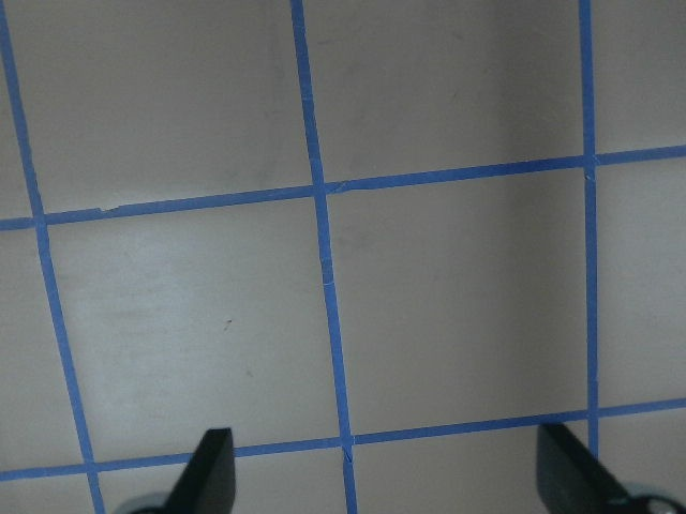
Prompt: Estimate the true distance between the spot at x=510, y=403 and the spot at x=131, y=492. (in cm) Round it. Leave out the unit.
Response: 38

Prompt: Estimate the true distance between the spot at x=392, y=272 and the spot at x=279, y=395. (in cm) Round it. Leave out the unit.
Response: 16

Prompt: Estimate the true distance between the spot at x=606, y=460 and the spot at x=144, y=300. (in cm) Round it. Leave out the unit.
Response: 47

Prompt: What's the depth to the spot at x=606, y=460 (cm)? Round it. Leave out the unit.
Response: 49

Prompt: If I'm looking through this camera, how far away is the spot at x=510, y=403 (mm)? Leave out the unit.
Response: 477

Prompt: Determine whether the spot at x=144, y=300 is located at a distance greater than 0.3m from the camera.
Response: yes

